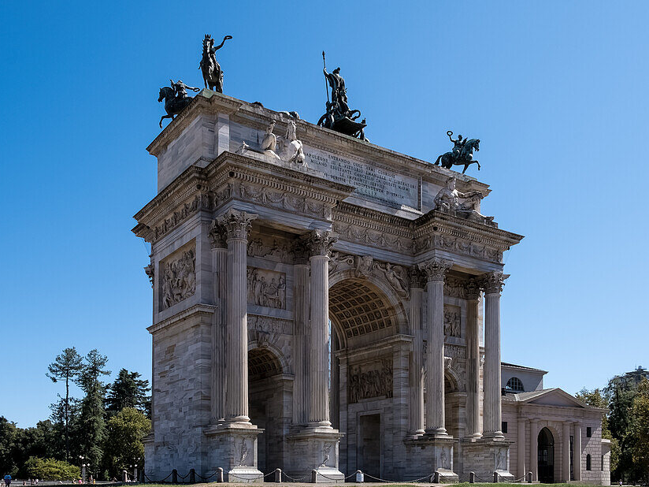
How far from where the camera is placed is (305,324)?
35.2 m

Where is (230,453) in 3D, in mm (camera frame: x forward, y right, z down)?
(30220, -3658, 8157)

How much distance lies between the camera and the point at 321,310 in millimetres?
34984

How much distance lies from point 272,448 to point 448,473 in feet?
27.8

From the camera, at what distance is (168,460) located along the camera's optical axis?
112 ft

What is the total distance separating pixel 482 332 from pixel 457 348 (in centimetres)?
292

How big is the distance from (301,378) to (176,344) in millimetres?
5819

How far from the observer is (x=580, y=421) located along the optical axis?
222 feet

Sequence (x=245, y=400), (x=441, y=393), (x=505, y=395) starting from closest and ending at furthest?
(x=245, y=400) → (x=441, y=393) → (x=505, y=395)

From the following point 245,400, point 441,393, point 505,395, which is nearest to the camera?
point 245,400

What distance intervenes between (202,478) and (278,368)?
6.58 meters

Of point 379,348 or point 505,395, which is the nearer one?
point 379,348

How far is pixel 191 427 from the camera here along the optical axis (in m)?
32.4

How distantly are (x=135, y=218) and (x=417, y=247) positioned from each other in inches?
580

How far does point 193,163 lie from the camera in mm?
35502

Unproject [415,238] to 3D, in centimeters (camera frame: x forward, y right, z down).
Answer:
(4166, 482, -27)

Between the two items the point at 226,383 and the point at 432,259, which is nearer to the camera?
the point at 226,383

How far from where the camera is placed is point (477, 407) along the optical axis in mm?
42271

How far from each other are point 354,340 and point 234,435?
1461 cm

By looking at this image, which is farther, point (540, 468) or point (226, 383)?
point (540, 468)

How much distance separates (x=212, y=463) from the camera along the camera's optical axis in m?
31.0

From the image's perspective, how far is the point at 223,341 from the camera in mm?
32789

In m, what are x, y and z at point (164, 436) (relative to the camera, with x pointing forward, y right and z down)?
(34.85, -7.20, 8.65)
